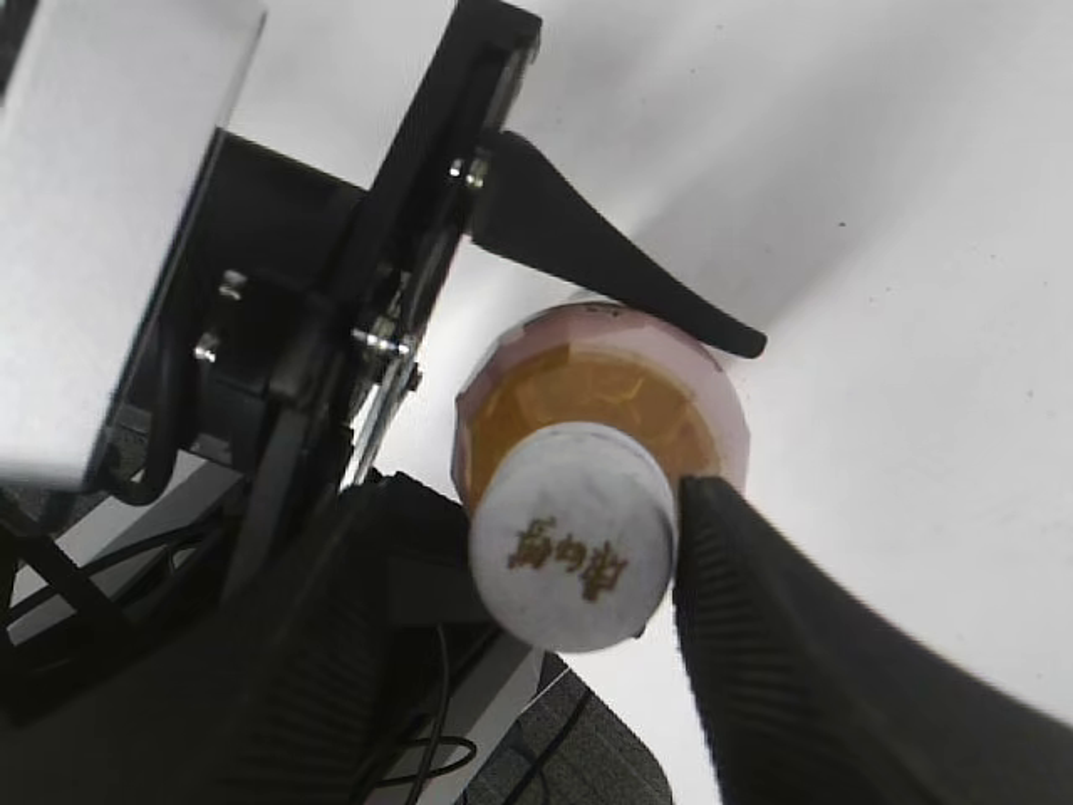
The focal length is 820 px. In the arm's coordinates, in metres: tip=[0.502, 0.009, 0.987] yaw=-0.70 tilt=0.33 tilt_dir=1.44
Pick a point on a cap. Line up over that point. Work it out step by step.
Cap: pixel (574, 534)
Where the gripper would land: (532, 543)
Gap right in the image ≈ 0.006 m
Gap up in the image ≈ 0.004 m
Image right, in the arm's axes = (cos(yaw), sin(yaw)) = (cos(-0.70), sin(-0.70)) = (0.765, -0.644)
Image up, in the arm's axes = (-sin(yaw), cos(yaw)) = (0.644, 0.765)
Move = gap right × image right + gap up × image up = 0.006 × (0.765, -0.644) + 0.004 × (0.644, 0.765) = (0.007, -0.001) m
New position = tip + move = (0.502, 0.009) + (0.007, -0.001) = (0.509, 0.008) m
Length of the move = √(0.007² + (-0.001)²) = 0.007 m
Already lined up (within 0.02 m)? 0.007 < 0.02, so yes
